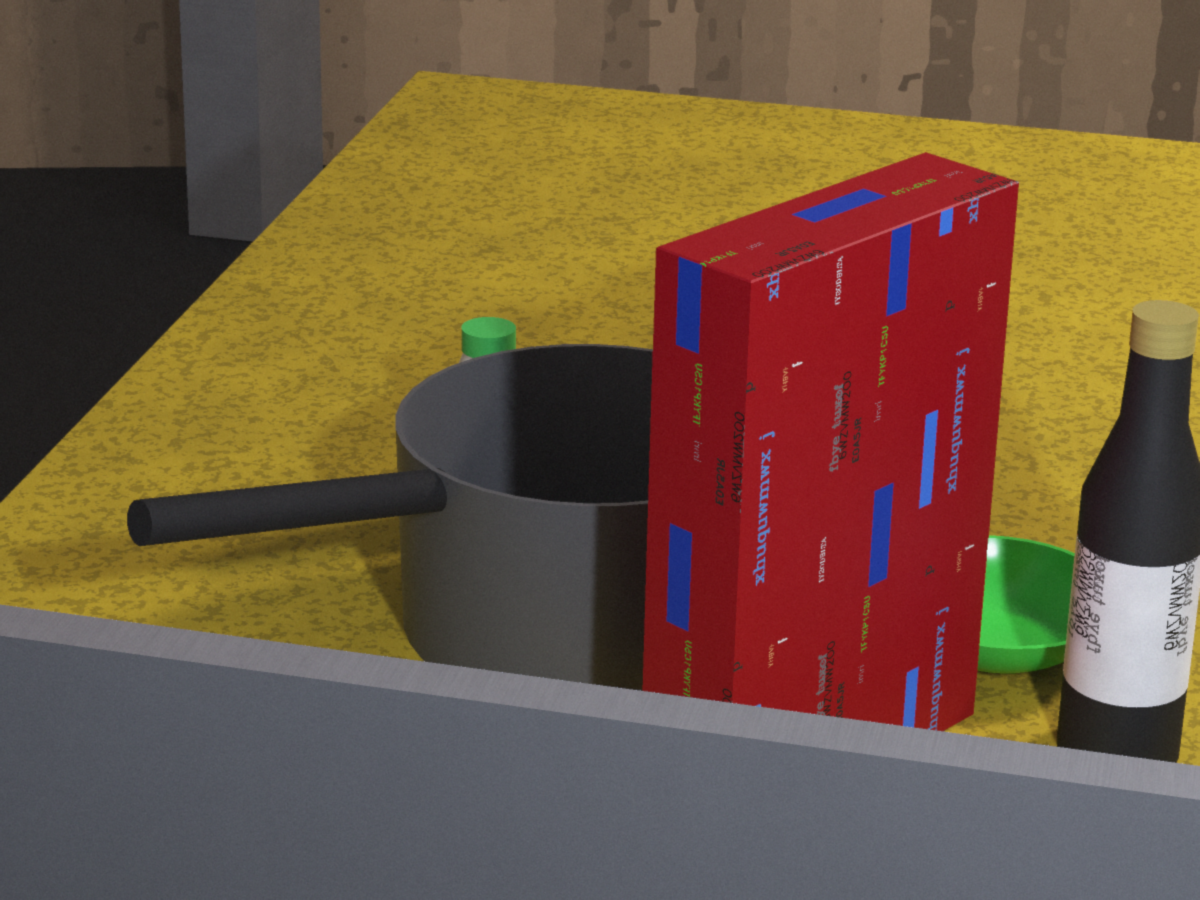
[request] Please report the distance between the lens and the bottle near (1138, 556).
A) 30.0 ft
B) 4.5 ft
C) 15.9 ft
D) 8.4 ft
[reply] B) 4.5 ft
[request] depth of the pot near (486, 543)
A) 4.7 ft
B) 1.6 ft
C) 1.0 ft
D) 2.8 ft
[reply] A) 4.7 ft
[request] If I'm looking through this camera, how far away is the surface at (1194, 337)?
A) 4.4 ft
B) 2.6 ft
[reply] A) 4.4 ft
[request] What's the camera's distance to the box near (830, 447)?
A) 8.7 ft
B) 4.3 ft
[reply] B) 4.3 ft
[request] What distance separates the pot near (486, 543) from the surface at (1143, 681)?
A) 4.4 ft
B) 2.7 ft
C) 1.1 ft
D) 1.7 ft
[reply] C) 1.1 ft
